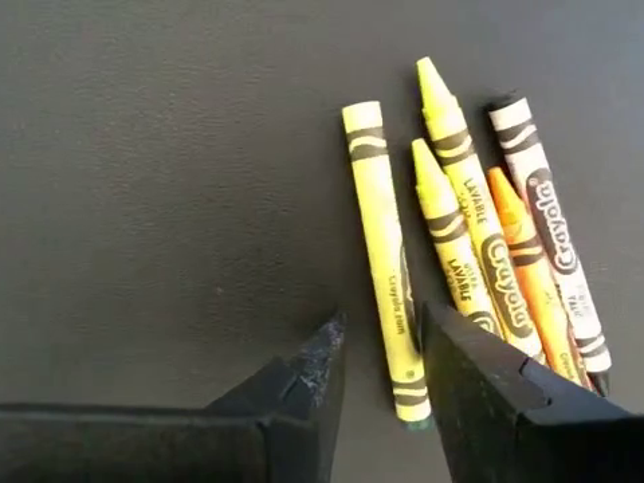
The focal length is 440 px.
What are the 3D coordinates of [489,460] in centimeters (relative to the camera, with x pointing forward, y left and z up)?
(6.2, -2.4, -3.2)

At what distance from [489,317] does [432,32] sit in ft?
0.229

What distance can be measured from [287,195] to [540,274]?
6.6cm

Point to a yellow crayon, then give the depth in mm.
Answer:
[384, 269], 101 mm

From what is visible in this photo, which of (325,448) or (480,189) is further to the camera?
(480,189)

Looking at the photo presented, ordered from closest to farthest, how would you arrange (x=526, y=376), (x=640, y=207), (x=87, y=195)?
(x=526, y=376) → (x=87, y=195) → (x=640, y=207)

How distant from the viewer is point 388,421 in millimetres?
115

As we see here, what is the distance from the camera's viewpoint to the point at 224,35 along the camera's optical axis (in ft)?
0.302

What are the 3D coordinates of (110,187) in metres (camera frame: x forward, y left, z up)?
(0.092, 0.044, 0.011)

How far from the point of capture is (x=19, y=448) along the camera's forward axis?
36mm

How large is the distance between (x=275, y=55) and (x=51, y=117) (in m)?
0.047

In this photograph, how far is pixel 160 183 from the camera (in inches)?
3.71

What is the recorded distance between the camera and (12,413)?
0.116ft

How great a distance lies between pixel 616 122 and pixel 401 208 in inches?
2.61

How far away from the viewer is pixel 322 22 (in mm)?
96

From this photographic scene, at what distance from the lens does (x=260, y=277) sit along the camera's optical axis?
4.01 inches

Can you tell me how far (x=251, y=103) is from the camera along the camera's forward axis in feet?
0.313

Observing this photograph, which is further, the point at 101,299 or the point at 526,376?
the point at 101,299
